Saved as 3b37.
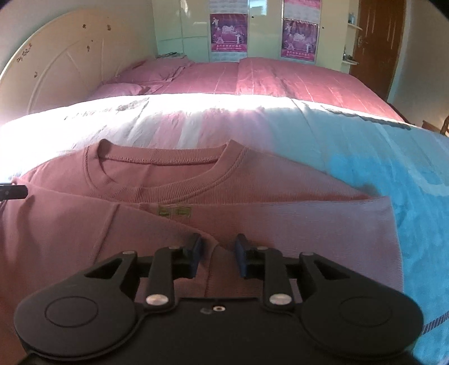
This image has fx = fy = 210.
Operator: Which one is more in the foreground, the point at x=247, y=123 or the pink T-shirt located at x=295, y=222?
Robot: the pink T-shirt located at x=295, y=222
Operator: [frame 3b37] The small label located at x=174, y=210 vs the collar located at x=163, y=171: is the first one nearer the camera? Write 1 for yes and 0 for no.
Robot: 1
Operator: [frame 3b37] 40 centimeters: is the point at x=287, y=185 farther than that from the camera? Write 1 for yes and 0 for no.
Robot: 0
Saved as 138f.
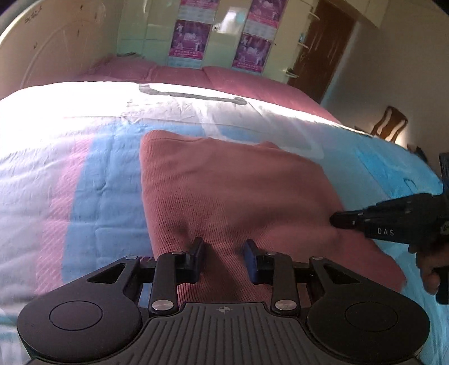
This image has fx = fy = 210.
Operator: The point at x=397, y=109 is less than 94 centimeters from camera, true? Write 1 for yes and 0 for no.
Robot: 0
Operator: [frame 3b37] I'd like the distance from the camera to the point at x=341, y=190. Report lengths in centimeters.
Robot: about 18.9 centimeters
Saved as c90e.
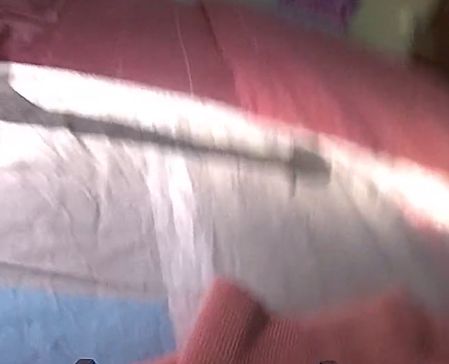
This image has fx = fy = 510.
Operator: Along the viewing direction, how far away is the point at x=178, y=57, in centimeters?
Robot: about 116.1 centimeters
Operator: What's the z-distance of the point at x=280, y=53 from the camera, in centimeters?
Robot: about 128.7 centimeters
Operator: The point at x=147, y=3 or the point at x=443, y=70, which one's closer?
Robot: the point at x=147, y=3
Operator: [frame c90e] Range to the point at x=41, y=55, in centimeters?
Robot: about 93.3 centimeters
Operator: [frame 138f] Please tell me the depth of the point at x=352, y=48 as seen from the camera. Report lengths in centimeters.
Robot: about 243.2 centimeters
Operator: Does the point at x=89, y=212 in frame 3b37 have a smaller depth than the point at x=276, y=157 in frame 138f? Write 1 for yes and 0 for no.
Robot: 1
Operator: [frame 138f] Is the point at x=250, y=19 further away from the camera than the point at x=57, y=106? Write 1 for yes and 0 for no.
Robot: 1
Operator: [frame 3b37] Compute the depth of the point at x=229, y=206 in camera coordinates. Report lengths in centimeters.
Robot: about 17.4 centimeters
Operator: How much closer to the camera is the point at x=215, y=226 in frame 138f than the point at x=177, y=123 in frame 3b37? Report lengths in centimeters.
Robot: 10.9 centimeters
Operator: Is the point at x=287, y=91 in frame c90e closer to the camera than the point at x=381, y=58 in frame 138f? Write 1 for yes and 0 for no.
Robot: 1
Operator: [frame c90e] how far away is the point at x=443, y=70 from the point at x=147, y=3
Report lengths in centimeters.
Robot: about 229.8 centimeters
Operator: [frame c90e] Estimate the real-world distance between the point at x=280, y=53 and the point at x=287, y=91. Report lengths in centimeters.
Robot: about 26.4 centimeters
